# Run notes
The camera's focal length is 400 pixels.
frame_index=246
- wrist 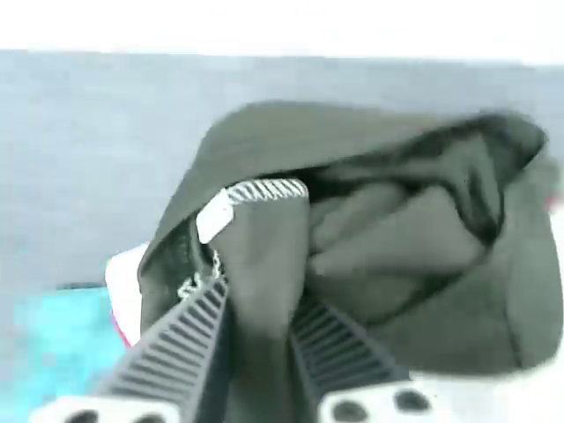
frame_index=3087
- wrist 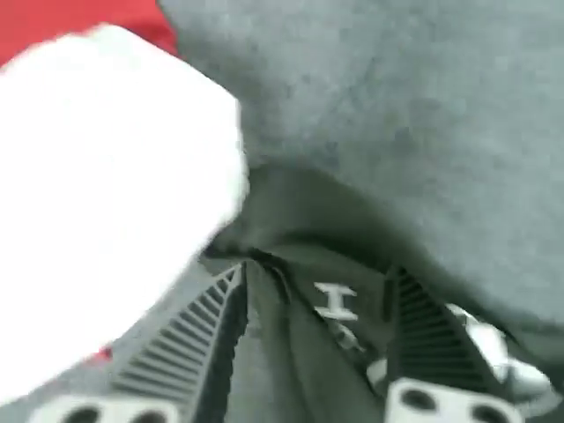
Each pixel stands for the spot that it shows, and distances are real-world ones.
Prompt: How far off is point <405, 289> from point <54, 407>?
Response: 0.086 metres

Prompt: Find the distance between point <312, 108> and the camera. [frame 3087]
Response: 0.204 metres

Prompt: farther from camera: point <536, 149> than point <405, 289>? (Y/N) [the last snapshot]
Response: Y

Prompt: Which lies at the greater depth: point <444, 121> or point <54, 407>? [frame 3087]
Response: point <444, 121>

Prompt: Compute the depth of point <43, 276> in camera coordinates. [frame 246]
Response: 0.293 metres

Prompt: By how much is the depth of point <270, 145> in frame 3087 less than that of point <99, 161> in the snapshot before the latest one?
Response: 0.095 metres

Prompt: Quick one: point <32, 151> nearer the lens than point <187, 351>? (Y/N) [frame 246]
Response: N

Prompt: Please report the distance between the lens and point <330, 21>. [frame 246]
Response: 0.319 metres

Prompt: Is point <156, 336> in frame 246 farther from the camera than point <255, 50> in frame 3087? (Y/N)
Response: N

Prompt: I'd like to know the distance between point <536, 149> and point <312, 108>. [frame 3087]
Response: 0.111 metres

